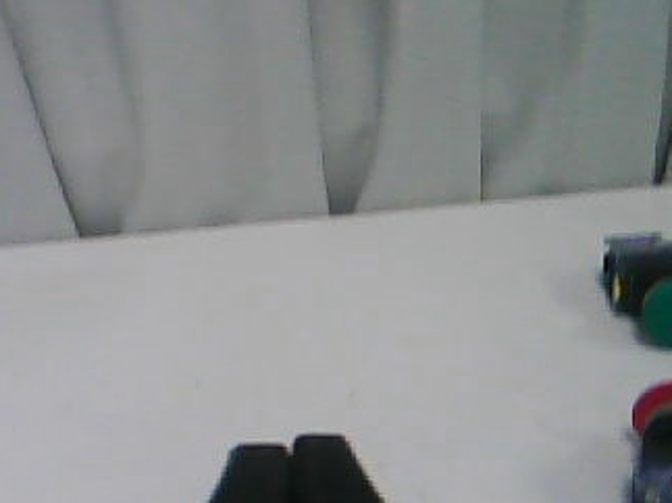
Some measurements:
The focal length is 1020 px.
I need the actual distance from point (148, 499) to point (298, 84), not the on-screen one. (Unit: inches) Roughly is fine. Reply in plain English. It comes to 12 inches.
I need the actual distance from point (288, 312) to point (211, 481), not the on-screen one. (Unit: inches) Roughly is fine. Reply in plain English. It comes to 6 inches.
I need the actual distance from point (63, 335) to point (34, 131), not the on-screen one. (Unit: inches) Roughly is fine. Reply in plain English. It comes to 6 inches.
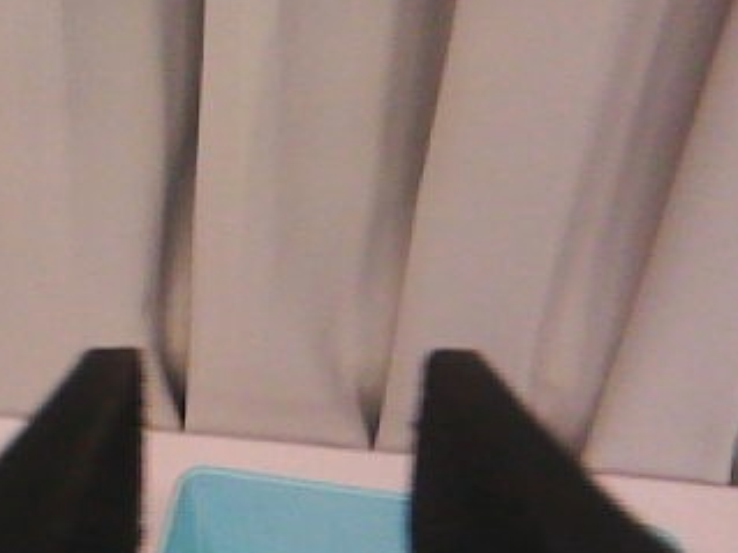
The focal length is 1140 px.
I need the actual distance from point (239, 276) to point (558, 130), not the on-screen one. (Unit: inches) Roughly is fine. Reply in plain English. It comes to 7 inches.
I need the actual distance from point (706, 130) to point (473, 297), not the on-screen one. (Unit: inches) Roughly is fine. Reply in plain English. It comes to 6 inches.
I need the actual distance from point (297, 320) to point (602, 505), not the on-screen one. (Unit: inches) Roughly is fine. Reply in plain English. It comes to 22 inches.
